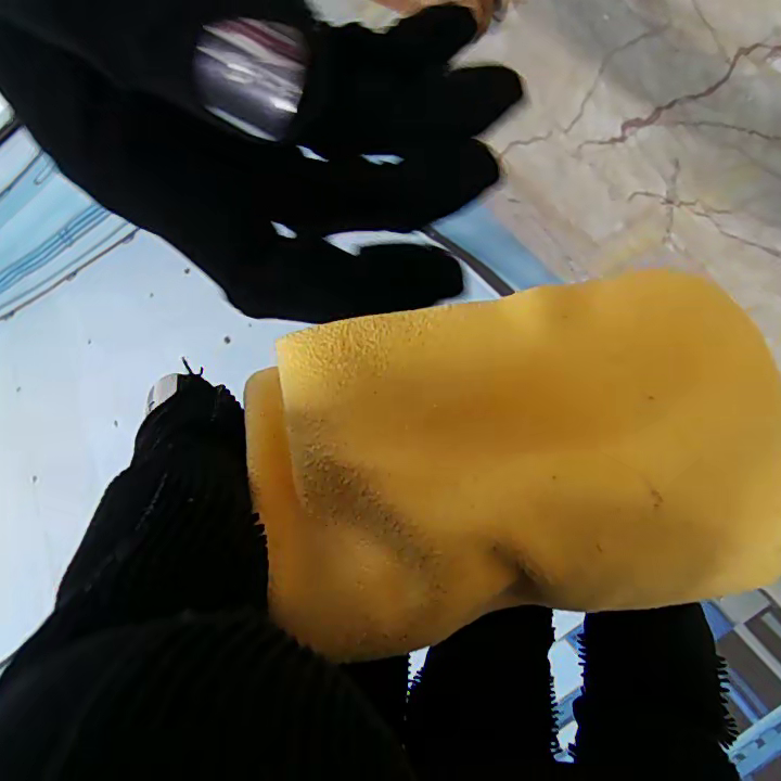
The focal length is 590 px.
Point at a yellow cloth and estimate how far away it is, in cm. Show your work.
Location: (526, 448)
Edge pixels: (498, 300), (549, 604)
Apparent size = sqrt((549 - 498)^2 + (604 - 300)^2) = 308 px
Real size: about 4.1 cm
Distance = focal length * real size / apparent size = 590 * 4.1 / 308 = 7.9 cm
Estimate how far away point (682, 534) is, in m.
0.073
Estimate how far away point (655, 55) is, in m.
0.236
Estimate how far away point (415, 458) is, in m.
0.076
